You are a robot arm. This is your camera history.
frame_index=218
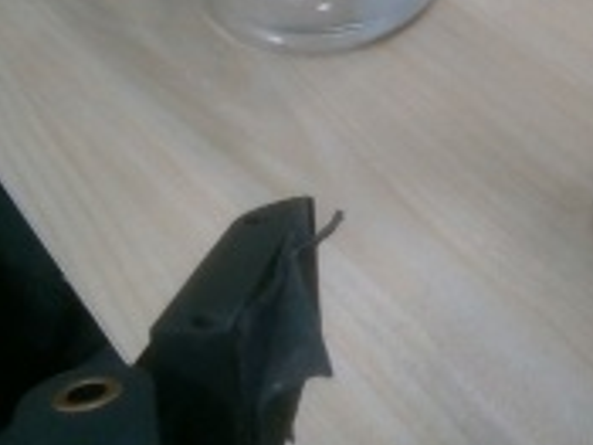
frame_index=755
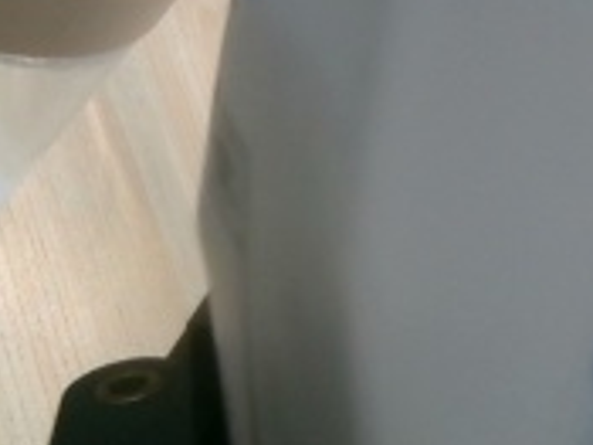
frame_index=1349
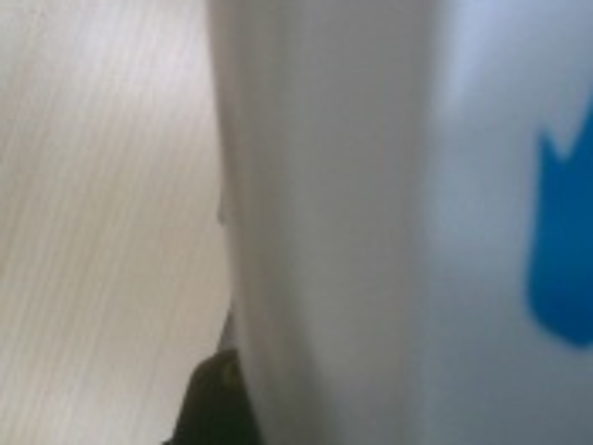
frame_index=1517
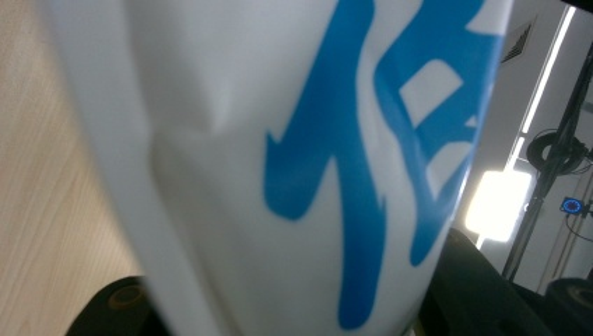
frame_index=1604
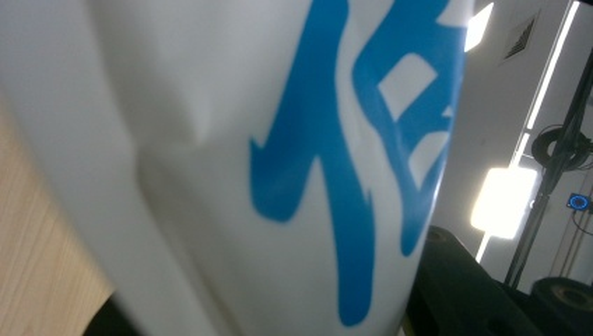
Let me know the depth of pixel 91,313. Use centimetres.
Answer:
26.3 cm
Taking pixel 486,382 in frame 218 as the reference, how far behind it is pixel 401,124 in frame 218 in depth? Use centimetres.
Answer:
4.8 cm
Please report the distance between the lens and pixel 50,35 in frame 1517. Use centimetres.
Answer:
14.2 cm
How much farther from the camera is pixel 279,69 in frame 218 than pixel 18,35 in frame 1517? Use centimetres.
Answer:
9.0 cm
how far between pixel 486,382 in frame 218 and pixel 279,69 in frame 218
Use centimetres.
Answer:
11.3 cm
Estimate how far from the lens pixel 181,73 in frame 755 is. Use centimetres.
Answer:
25.7 cm
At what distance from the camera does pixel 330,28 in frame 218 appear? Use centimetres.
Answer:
21.6 cm
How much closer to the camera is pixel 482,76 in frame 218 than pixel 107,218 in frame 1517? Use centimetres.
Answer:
3.6 cm
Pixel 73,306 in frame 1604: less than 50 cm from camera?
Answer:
yes
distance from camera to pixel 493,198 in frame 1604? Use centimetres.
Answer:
219.9 cm
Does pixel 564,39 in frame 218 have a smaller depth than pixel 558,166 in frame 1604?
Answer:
yes
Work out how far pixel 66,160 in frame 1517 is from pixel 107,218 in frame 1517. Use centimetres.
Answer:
8.0 cm
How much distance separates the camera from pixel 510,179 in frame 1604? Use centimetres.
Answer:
210.5 cm
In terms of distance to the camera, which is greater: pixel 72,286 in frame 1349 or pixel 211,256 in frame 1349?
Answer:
pixel 211,256 in frame 1349
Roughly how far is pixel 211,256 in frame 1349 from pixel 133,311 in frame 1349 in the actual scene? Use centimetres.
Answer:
10.1 cm
